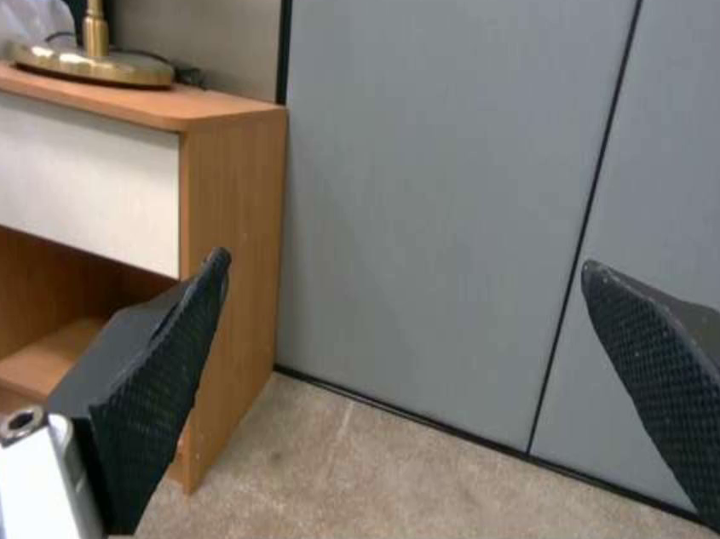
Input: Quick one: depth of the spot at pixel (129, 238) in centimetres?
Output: 55.2cm
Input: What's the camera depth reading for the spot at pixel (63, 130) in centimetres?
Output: 54.0cm
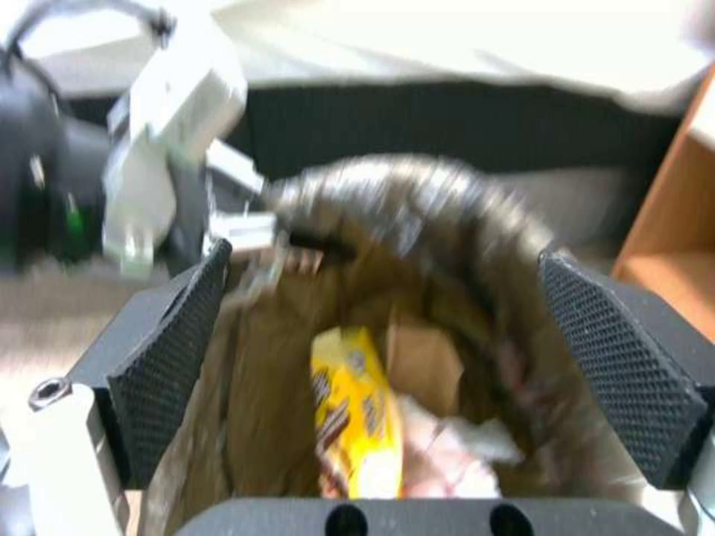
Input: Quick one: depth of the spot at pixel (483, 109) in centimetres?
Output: 53.3cm
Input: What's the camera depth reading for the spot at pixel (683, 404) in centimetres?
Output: 6.9cm
